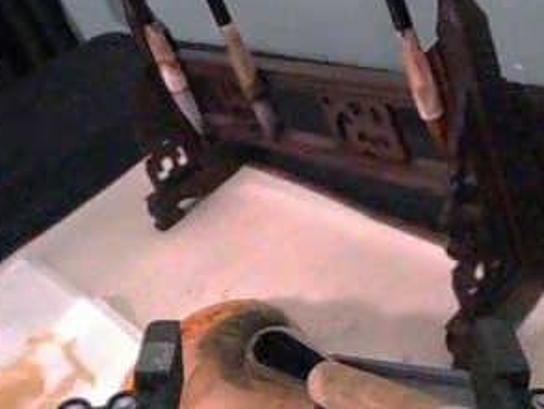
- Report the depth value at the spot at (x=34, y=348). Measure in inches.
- 16.7 inches.
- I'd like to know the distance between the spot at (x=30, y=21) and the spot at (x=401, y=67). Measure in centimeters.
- 73.2 centimeters.
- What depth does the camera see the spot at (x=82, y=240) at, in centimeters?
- 53.8 centimeters.
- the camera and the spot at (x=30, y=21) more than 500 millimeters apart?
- Yes.
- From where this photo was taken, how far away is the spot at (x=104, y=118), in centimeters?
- 72.8 centimeters.
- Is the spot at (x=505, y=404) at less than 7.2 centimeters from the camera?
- No.
